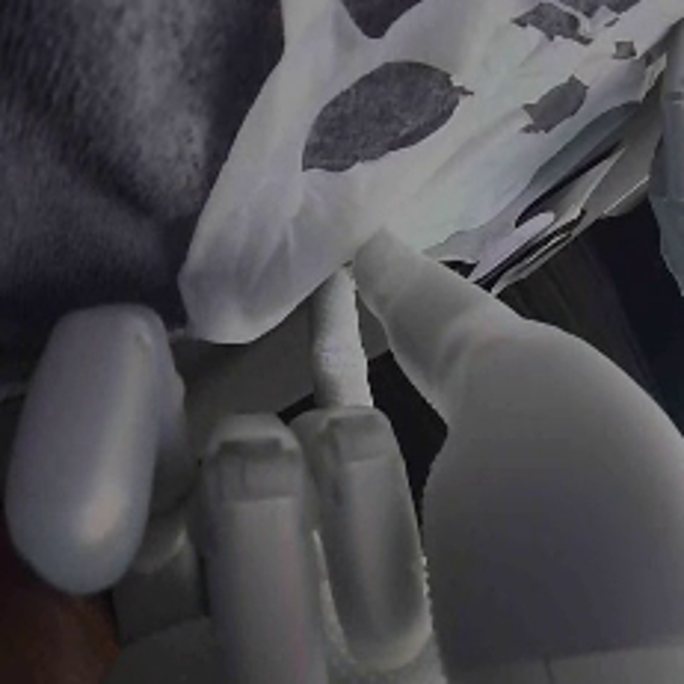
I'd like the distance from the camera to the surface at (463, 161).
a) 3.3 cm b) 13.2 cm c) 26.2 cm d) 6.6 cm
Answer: b
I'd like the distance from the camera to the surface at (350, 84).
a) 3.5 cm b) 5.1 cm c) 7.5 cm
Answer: c
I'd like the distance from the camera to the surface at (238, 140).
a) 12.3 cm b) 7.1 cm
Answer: b
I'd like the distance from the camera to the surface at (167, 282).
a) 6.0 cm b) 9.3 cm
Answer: b
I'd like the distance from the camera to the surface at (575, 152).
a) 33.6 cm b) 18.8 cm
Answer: b
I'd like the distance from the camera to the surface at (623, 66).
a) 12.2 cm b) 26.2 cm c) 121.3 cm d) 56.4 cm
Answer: a
